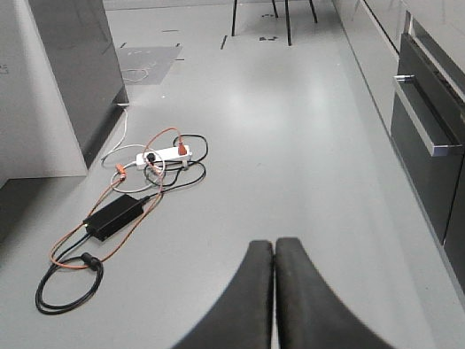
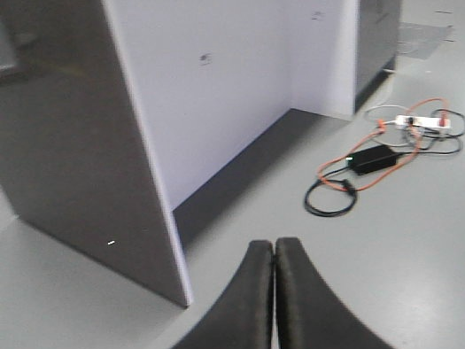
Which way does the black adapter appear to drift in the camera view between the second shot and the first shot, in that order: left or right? Left
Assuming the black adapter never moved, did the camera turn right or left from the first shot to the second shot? Left
